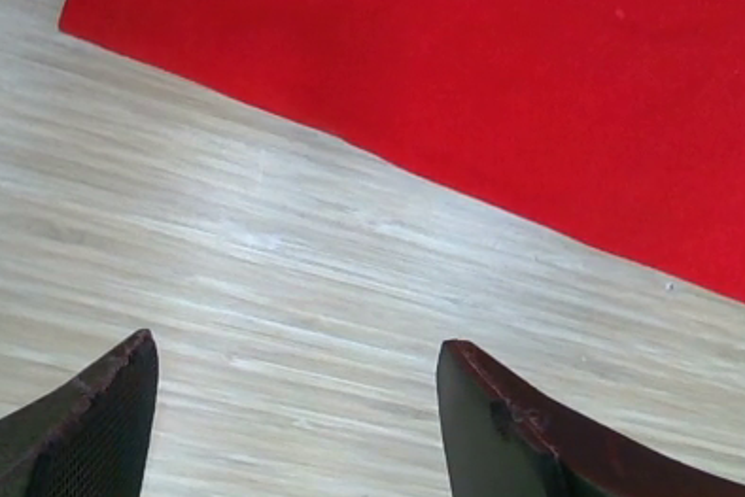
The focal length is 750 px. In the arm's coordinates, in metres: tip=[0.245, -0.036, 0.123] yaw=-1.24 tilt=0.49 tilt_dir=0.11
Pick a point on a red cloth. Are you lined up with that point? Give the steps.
Red cloth: pixel (626, 23)
Spot straight below the gripper: (266, 180)
Gap right in the picture ≈ 0.118 m
Gap up in the picture ≈ 0.051 m
Picture right, in the arm's axes = (cos(yaw), sin(yaw)) = (cos(-1.24), sin(-1.24)) = (0.325, -0.946)
Picture up, in the arm's axes = (-sin(yaw), cos(yaw)) = (0.946, 0.325)
Move = gap right * picture right + gap up * picture up = 0.118 * (0.325, -0.946) + 0.051 * (0.946, 0.325) = (0.087, -0.095) m
Target = tip + move = (0.245, -0.036) + (0.087, -0.095) = (0.332, -0.131) m
Distance to move = sqrt(0.087^2 + (-0.095)^2) = 0.129 m
Lined up (within 0.02 m)? 0.129 >= 0.02, so no
